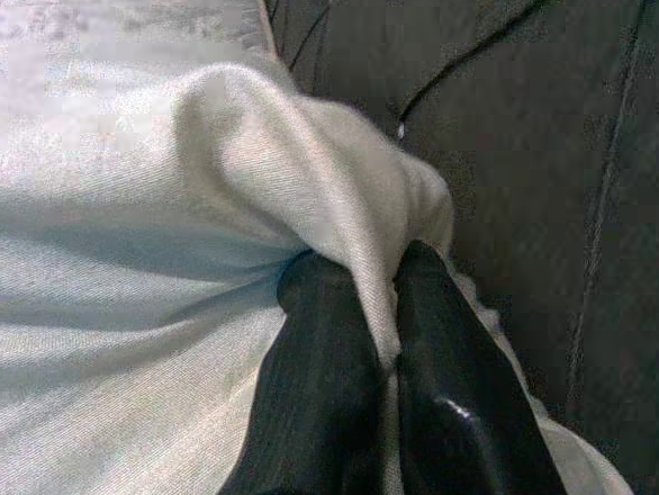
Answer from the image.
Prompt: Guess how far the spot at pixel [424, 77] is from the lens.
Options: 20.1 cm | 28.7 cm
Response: 28.7 cm

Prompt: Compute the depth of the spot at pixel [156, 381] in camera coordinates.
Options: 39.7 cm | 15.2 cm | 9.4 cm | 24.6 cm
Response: 9.4 cm

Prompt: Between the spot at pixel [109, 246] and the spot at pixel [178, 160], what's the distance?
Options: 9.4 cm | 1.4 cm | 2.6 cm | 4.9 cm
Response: 2.6 cm

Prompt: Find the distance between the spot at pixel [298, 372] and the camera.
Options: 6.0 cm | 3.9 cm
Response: 6.0 cm

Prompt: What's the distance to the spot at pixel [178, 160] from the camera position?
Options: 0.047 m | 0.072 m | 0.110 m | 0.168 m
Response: 0.072 m

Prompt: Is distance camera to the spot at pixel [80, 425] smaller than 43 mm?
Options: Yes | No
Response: No

